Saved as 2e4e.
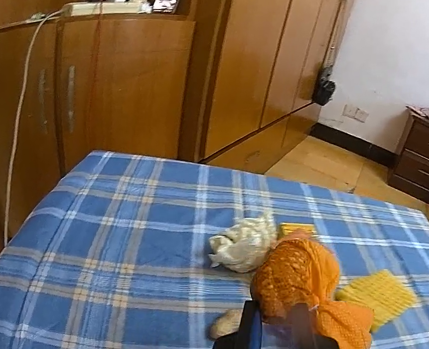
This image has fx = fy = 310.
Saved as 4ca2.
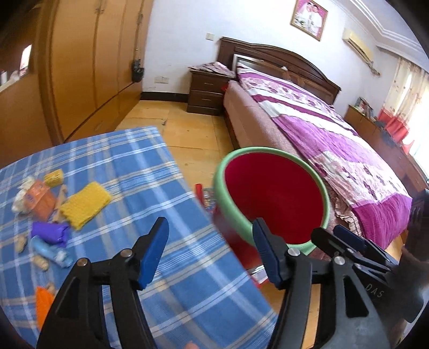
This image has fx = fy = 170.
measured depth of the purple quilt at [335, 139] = 89 centimetres
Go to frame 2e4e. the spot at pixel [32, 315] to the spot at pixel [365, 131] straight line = 231 centimetres
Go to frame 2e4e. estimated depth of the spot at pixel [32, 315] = 21 centimetres
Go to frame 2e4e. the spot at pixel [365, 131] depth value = 209 centimetres
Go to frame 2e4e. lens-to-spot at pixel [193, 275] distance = 27 centimetres
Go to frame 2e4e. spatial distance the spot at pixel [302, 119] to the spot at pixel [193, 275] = 171 centimetres
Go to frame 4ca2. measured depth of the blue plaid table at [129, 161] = 29 centimetres
